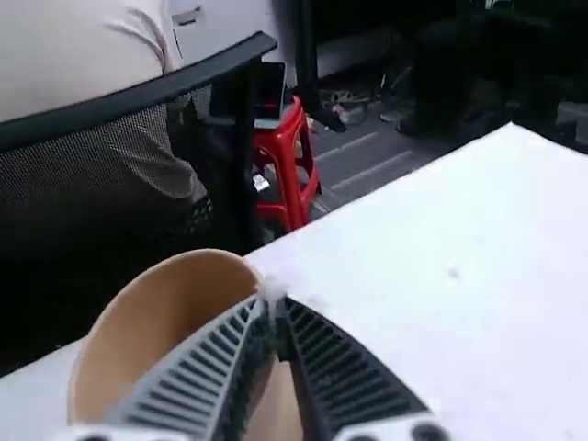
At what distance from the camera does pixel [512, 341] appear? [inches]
13.0
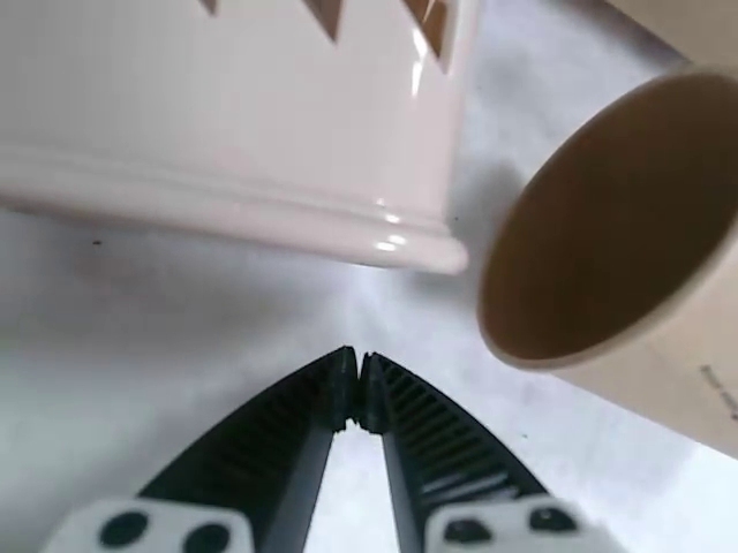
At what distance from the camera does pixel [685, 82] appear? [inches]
5.0
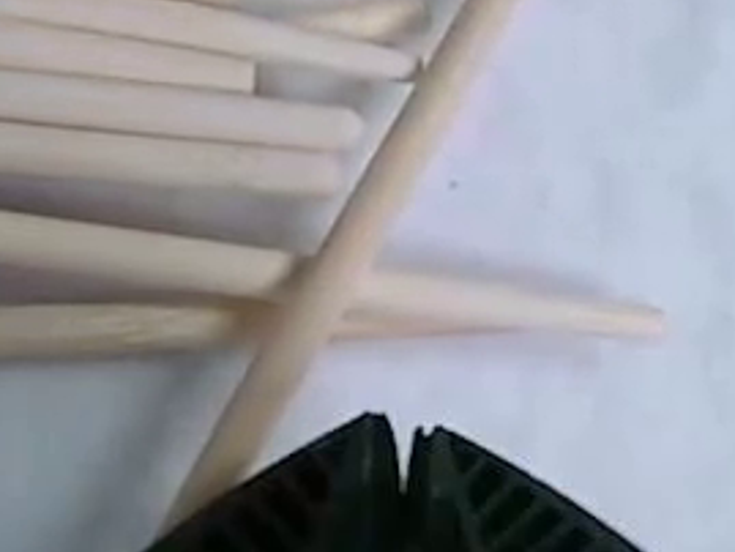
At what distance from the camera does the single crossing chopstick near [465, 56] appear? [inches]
6.0
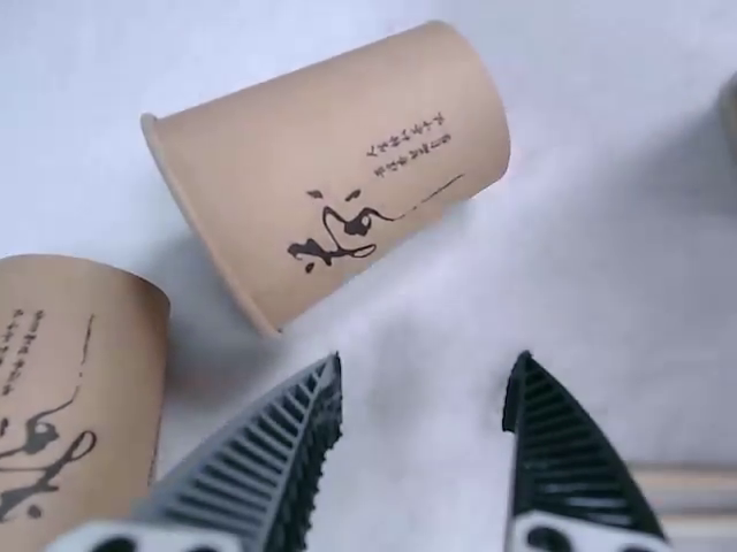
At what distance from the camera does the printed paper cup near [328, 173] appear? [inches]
4.9
